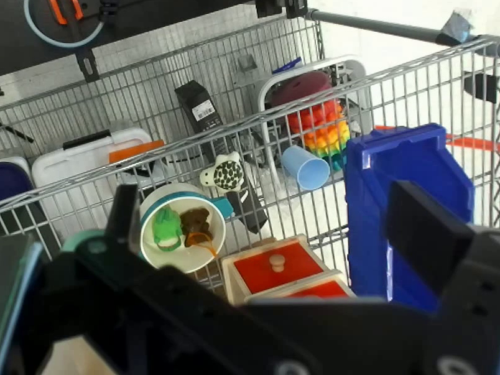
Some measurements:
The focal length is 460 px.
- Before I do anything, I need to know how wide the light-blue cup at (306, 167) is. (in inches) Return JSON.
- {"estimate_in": 1.8}
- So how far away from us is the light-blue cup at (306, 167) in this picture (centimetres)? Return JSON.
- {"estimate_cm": 68.1}
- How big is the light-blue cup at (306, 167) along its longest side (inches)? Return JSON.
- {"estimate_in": 3.1}
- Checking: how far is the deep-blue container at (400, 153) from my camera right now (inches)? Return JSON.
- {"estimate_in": 28.2}
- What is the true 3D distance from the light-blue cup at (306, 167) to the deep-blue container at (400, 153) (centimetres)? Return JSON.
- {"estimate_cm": 16.2}
